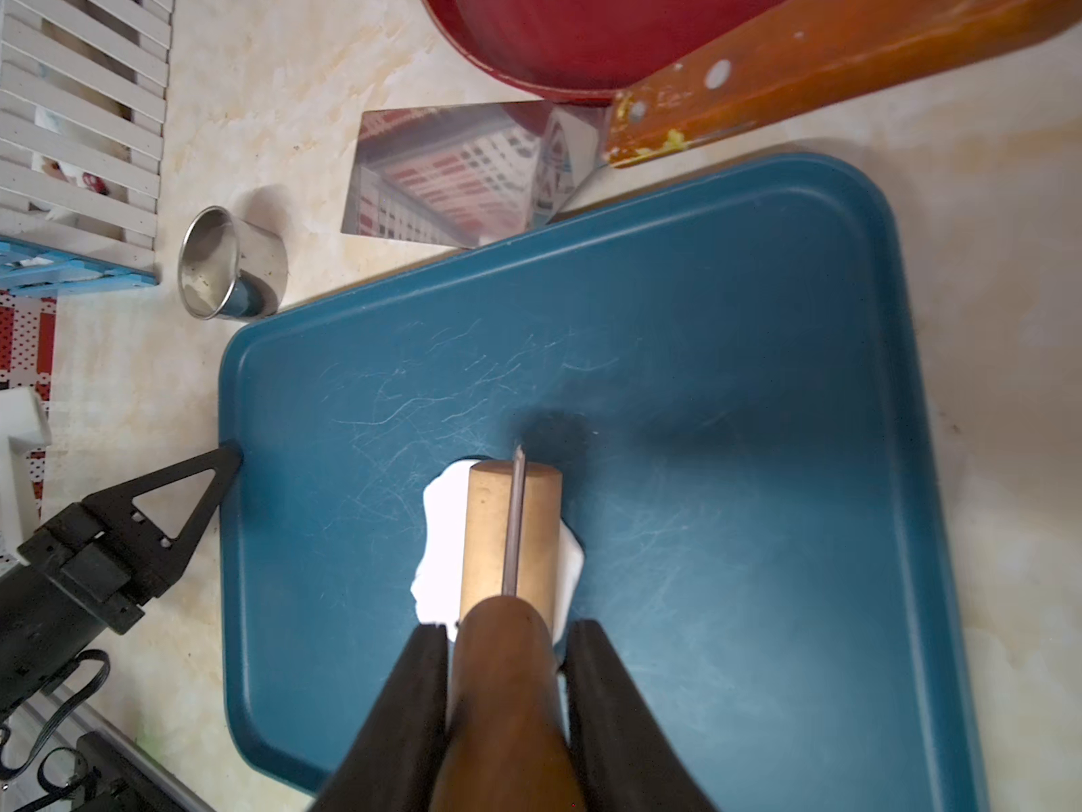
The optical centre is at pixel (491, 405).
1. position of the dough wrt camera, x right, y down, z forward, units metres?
(-0.026, 0.057, 0.208)
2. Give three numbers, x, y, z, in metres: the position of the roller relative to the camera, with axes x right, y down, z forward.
(-0.005, 0.044, 0.160)
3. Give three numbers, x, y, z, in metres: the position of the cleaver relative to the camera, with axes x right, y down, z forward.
(-0.027, -0.104, 0.227)
